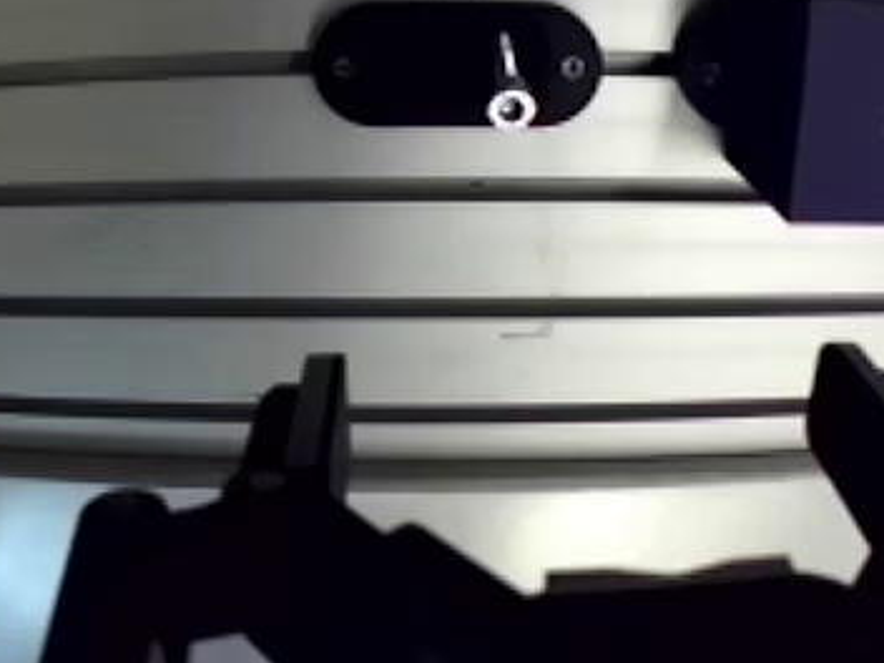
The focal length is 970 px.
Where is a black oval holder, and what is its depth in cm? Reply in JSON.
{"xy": [398, 66], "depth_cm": 33.5}
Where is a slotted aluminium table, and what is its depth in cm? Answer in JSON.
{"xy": [109, 259], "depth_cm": 38.3}
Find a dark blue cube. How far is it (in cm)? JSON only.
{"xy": [860, 96], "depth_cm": 28.2}
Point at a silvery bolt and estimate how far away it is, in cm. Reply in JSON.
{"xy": [513, 111], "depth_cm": 30.8}
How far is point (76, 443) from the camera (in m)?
0.417
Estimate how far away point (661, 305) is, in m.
0.393
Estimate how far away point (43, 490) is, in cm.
41.1
